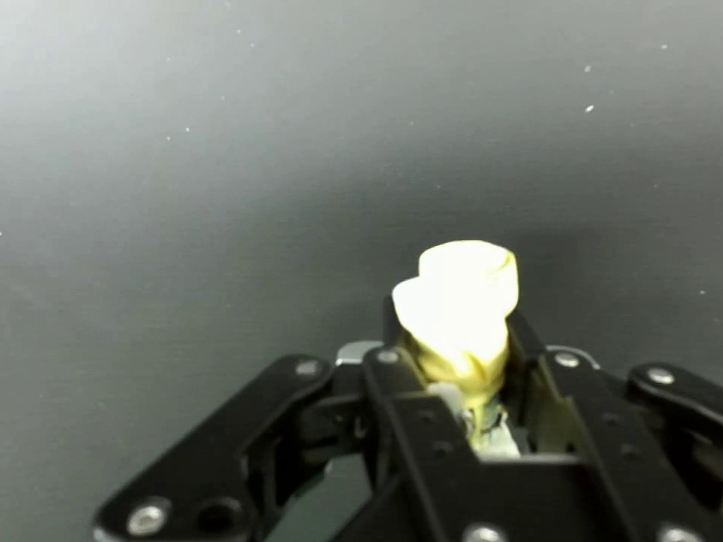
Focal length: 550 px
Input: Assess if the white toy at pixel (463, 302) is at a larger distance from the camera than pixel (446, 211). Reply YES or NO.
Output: NO
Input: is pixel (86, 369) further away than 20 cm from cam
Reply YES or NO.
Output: YES
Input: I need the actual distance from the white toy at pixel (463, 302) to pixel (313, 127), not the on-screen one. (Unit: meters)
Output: approx. 0.096 m
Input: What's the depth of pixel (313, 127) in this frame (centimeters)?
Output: approx. 20.6 cm
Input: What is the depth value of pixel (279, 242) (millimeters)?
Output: approx. 225 mm
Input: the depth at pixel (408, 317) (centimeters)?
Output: approx. 15.2 cm
